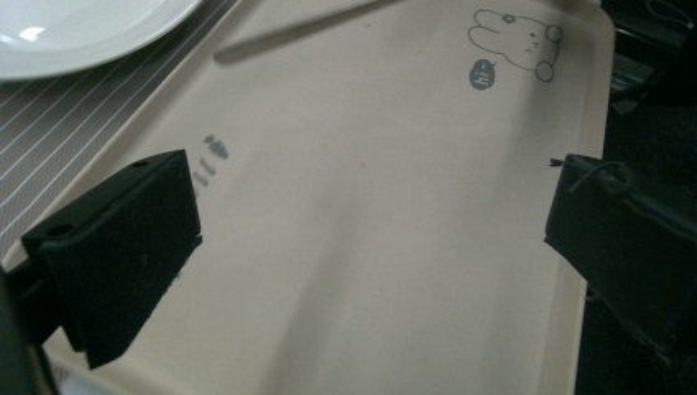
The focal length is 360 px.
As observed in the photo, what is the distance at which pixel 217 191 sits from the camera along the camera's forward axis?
20.2 centimetres

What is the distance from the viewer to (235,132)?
8.66 inches

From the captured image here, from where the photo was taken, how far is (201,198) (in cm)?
19.9

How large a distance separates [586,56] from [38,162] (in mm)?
383

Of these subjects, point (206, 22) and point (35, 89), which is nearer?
point (35, 89)

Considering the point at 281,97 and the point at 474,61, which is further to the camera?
the point at 474,61

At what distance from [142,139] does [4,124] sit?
84mm

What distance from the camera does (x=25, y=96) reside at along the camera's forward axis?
22.2 centimetres

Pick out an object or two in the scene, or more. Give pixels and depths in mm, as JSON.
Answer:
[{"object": "plate", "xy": [73, 27], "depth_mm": 240}]

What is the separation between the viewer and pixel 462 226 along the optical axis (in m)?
0.206

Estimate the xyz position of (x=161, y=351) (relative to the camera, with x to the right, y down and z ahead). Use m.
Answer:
(-0.087, 0.071, 0.165)

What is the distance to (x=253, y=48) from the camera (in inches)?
9.87

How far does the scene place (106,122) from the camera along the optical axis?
21.8cm

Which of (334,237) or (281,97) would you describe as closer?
(334,237)

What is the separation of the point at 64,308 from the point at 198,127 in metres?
0.180

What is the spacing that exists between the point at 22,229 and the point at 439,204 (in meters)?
0.226

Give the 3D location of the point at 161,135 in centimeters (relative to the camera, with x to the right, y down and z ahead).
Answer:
(-11.2, -3.7, 21.4)

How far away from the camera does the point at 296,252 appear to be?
0.626ft
